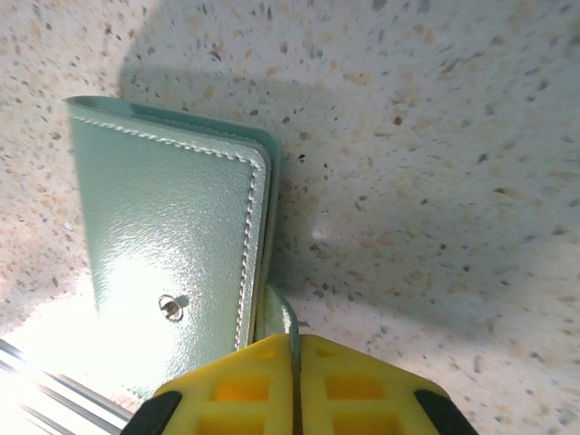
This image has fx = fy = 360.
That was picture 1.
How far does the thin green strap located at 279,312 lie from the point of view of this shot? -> The thin green strap located at 279,312 is at a depth of 9.8 cm.
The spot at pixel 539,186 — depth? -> The spot at pixel 539,186 appears at a camera distance of 8.2 cm.
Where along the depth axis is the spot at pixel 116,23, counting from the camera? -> The spot at pixel 116,23 has a depth from the camera of 10.8 cm.
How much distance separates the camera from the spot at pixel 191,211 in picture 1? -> From the lens, the spot at pixel 191,211 in picture 1 is about 9.0 cm away.
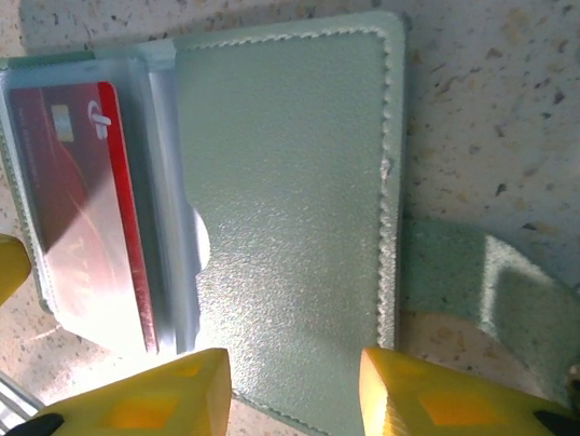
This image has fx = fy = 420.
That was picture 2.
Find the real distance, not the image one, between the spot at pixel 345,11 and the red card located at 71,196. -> The vector from the spot at pixel 345,11 to the red card located at 71,196 has a length of 10.1 cm.
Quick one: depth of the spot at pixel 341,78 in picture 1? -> Along the camera's viewing axis, the spot at pixel 341,78 in picture 1 is 9.0 cm out.
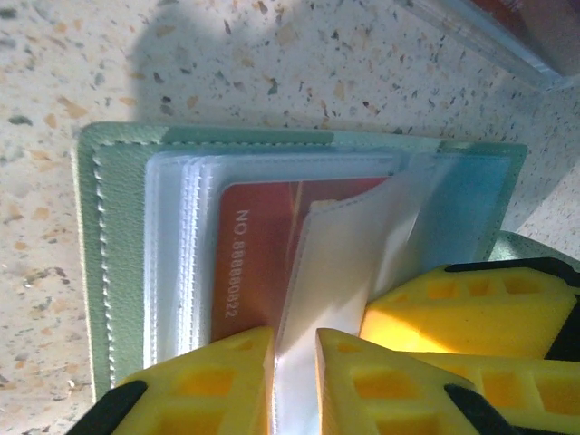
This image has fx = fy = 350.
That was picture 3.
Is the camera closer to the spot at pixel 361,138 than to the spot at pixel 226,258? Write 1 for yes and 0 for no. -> 0
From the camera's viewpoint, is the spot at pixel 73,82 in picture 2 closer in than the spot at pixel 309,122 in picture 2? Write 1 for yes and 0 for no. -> 0
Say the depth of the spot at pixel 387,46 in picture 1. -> The spot at pixel 387,46 in picture 1 has a depth from the camera of 8.4 cm.
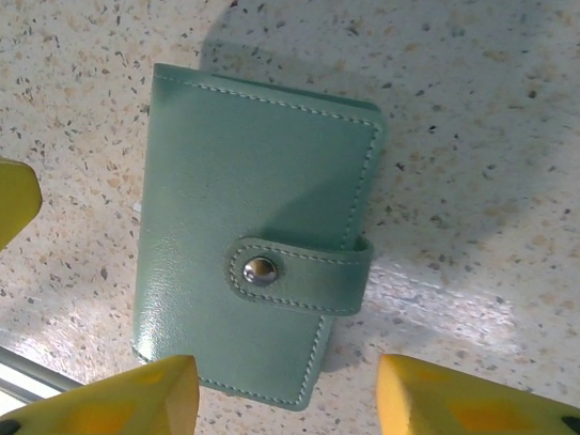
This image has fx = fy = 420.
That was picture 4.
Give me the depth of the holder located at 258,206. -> From the lens, the holder located at 258,206 is about 12.6 cm away.
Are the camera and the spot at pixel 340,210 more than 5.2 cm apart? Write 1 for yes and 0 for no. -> 1
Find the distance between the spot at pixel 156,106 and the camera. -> The camera's distance to the spot at pixel 156,106 comes out to 12.7 cm.
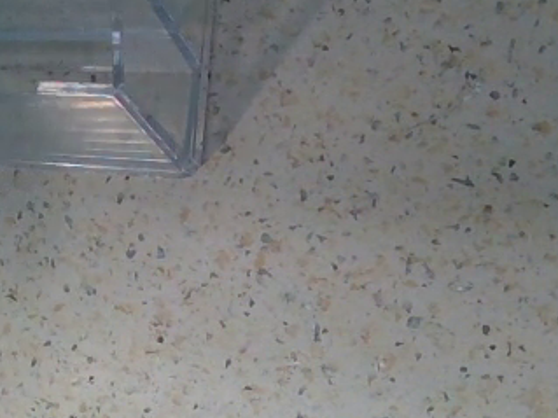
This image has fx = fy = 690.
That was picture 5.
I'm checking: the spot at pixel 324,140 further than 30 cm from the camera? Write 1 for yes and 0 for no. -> 0
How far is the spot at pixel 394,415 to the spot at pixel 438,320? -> A string stretched from the spot at pixel 394,415 to the spot at pixel 438,320 would measure 2.8 cm.
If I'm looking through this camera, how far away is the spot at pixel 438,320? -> The z-distance from the camera to the spot at pixel 438,320 is 17.8 cm.
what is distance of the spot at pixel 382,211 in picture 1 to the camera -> From the lens, the spot at pixel 382,211 in picture 1 is about 9.8 cm away.
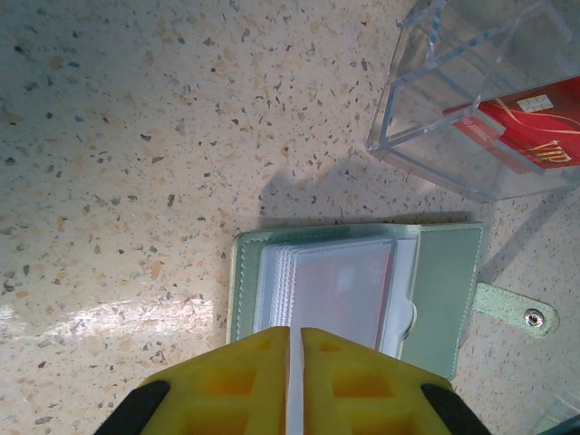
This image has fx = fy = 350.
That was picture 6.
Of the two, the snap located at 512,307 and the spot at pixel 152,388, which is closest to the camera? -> Of the snap located at 512,307 and the spot at pixel 152,388, the camera is closer to the spot at pixel 152,388.
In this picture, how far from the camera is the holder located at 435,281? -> Seen from the camera, the holder located at 435,281 lies at a depth of 19.3 cm.
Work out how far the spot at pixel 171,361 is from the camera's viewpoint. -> The range from the camera to the spot at pixel 171,361 is 13.2 cm.
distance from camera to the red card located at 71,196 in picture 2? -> The red card located at 71,196 in picture 2 is at a depth of 13.5 cm.
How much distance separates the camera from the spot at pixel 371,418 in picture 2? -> The spot at pixel 371,418 in picture 2 appears at a camera distance of 8.3 cm.
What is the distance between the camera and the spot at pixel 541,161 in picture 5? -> The spot at pixel 541,161 in picture 5 sits 17.2 cm from the camera.
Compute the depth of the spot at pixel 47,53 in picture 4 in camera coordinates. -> The spot at pixel 47,53 in picture 4 sits 15.6 cm from the camera.
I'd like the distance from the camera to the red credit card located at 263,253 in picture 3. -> The estimated depth of the red credit card located at 263,253 in picture 3 from the camera is 8.2 cm.
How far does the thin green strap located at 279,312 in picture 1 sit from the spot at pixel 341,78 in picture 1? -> In the real scene, the spot at pixel 341,78 in picture 1 and the thin green strap located at 279,312 in picture 1 are separated by 6.4 cm, point to point.
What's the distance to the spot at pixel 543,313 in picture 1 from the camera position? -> Looking through the camera, the spot at pixel 543,313 in picture 1 is about 9.1 cm away.
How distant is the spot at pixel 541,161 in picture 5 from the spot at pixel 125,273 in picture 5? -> The straight-line distance between the spot at pixel 125,273 in picture 5 and the spot at pixel 541,161 in picture 5 is 11.9 cm.
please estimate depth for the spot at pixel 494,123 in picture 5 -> Seen from the camera, the spot at pixel 494,123 in picture 5 lies at a depth of 17.5 cm.
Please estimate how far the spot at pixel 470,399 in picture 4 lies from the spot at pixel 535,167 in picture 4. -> The spot at pixel 535,167 in picture 4 lies at a distance from the spot at pixel 470,399 in picture 4 of about 8.0 cm.
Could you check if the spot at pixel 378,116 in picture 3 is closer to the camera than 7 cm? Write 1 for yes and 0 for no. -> 0
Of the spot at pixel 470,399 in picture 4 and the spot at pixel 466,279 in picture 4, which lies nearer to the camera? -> Weighing the spot at pixel 470,399 in picture 4 against the spot at pixel 466,279 in picture 4 for camera distance, the nearer is the spot at pixel 470,399 in picture 4.
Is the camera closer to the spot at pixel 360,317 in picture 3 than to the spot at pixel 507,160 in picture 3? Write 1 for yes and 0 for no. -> 1
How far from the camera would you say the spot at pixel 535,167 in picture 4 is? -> Seen from the camera, the spot at pixel 535,167 in picture 4 lies at a depth of 12.2 cm.
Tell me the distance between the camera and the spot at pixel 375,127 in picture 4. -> The spot at pixel 375,127 in picture 4 has a depth from the camera of 11.7 cm.
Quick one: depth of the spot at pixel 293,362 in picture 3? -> The picture puts the spot at pixel 293,362 in picture 3 at a depth of 10.7 cm.
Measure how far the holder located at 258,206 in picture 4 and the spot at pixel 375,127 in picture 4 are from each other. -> The 3D distance between the holder located at 258,206 in picture 4 and the spot at pixel 375,127 in picture 4 comes to 4.1 cm.
